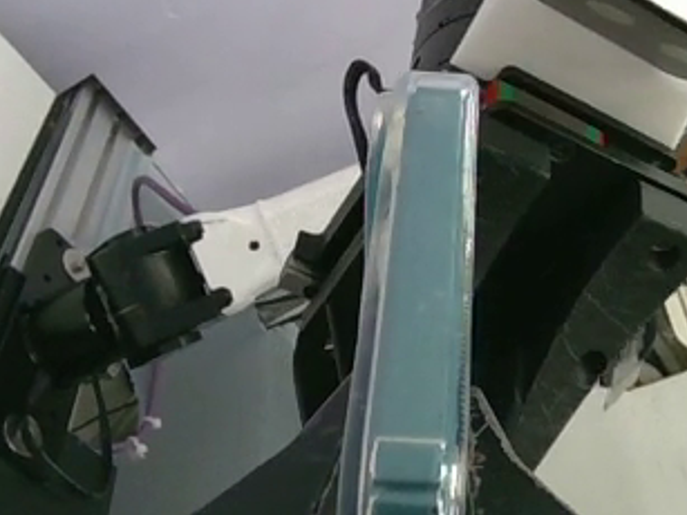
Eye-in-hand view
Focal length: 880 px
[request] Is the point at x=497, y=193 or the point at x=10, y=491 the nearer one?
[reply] the point at x=497, y=193
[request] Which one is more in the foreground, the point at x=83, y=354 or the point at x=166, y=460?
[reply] the point at x=83, y=354
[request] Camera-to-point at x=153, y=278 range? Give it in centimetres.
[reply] about 56.3 cm
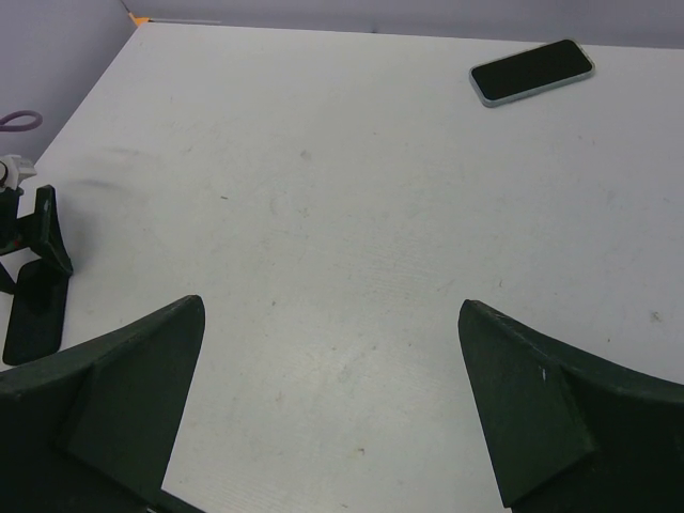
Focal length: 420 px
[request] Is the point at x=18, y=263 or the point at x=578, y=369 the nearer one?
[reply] the point at x=578, y=369
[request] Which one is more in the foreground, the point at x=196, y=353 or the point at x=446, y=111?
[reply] the point at x=196, y=353
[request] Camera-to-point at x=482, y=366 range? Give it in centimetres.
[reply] about 12.8 cm
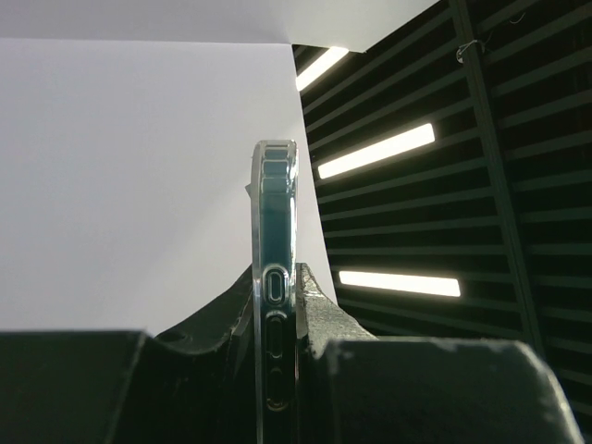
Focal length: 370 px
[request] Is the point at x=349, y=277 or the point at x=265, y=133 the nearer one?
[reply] the point at x=265, y=133
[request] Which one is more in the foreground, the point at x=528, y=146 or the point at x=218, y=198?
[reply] the point at x=218, y=198
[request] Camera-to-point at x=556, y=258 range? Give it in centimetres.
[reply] about 173.1 cm
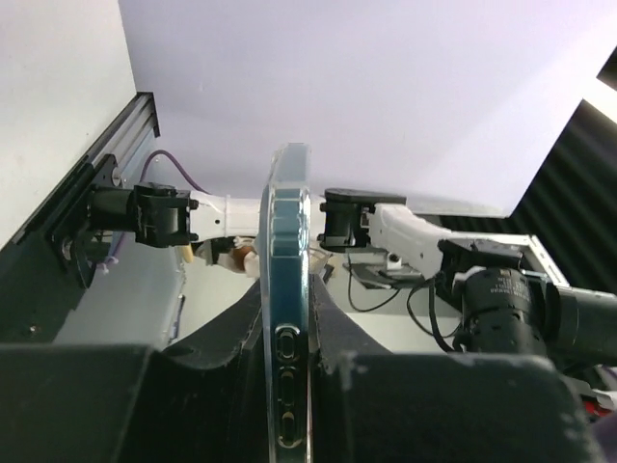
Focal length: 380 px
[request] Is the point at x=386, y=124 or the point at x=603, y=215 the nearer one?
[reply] the point at x=386, y=124
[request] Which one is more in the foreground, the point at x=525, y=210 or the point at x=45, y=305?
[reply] the point at x=45, y=305
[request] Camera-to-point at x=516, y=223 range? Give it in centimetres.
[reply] about 302.5 cm
